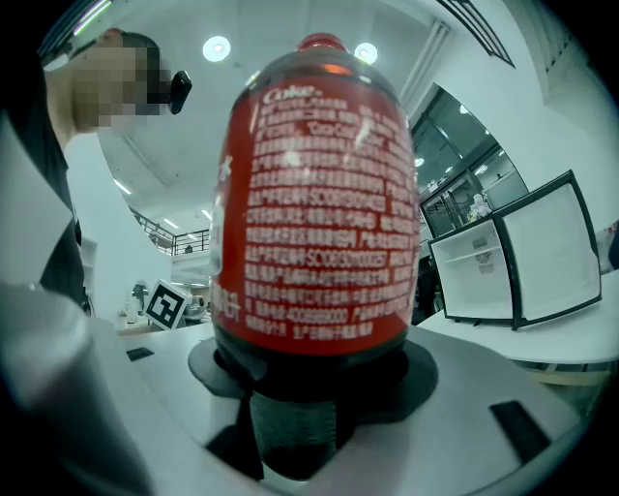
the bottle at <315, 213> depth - 45 millimetres
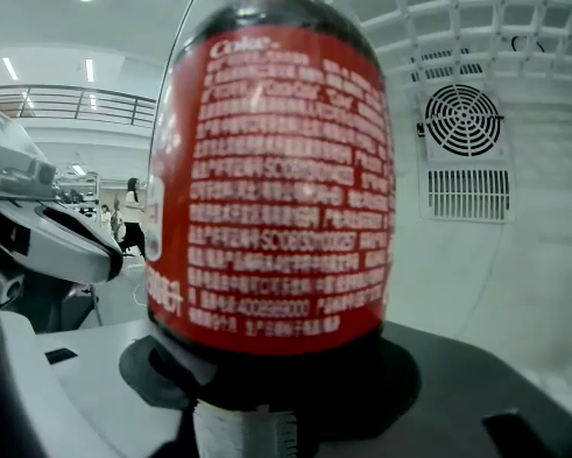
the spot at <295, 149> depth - 65 millimetres
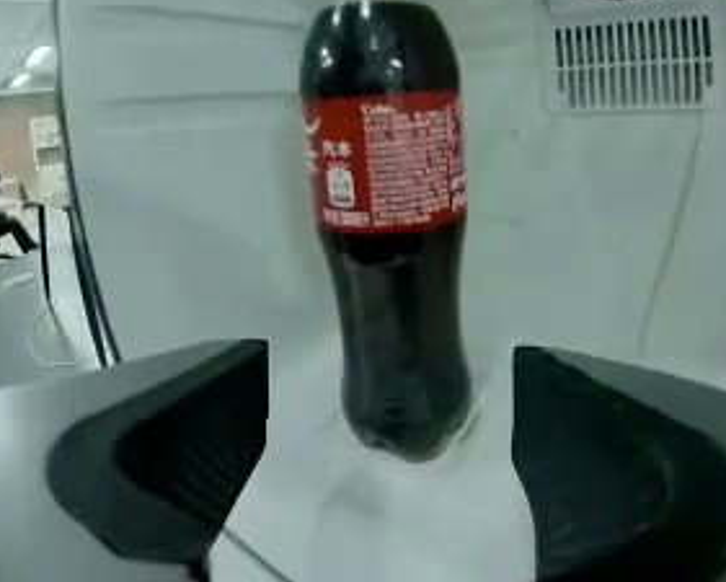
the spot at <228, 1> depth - 151 millimetres
